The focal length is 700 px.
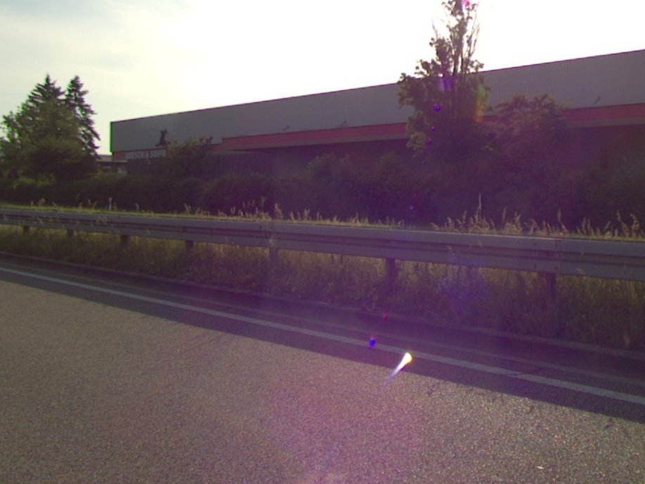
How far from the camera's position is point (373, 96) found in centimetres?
5213

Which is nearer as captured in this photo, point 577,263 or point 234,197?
point 577,263

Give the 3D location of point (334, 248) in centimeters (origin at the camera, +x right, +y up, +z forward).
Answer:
(16, -7, 815)

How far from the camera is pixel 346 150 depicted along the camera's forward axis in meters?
54.9

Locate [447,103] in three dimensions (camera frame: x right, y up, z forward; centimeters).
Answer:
(643, 693, 3544)

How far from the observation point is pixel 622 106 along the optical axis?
109 ft

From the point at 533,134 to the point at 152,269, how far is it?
25.9 metres

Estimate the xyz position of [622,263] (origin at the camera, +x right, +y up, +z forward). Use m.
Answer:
(2.51, -0.19, 5.69)

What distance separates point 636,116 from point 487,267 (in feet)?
99.3

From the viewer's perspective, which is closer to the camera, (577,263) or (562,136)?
(577,263)

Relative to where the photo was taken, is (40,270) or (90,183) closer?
(40,270)

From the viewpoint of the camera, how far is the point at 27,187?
7838cm

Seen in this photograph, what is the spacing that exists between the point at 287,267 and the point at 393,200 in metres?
28.7

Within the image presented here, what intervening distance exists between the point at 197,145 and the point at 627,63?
33.8 m

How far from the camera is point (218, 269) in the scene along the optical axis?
935 cm

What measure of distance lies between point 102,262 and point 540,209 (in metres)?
23.4

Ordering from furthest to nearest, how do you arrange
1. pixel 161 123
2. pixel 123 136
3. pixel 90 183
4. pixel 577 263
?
pixel 123 136 > pixel 161 123 > pixel 90 183 > pixel 577 263

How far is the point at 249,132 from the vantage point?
6398cm

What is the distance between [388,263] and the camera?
318 inches

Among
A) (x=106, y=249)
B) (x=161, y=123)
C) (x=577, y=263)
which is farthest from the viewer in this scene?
(x=161, y=123)

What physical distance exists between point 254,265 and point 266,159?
178 feet

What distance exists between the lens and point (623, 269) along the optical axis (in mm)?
5619

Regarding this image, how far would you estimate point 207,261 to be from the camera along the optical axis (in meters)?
10.0
